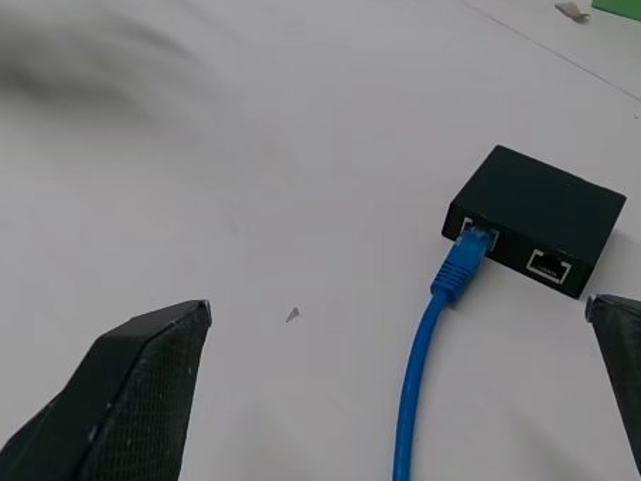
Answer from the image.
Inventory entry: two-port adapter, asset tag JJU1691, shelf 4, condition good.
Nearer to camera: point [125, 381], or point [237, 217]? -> point [125, 381]
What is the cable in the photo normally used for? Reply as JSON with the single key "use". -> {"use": "carrying data between network devices"}
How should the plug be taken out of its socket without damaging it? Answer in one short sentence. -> Press the release clip and pull gently on the plug itself rather than tugging the cord.
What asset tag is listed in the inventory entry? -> JJU1691
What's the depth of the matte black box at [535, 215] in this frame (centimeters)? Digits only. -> 19.2
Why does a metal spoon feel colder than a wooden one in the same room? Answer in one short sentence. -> Metal conducts heat away from your hand faster than wood does.
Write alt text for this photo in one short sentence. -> A blue cable plugged into a small black box on a white surface, with dark gripper fingers at the lower edges.
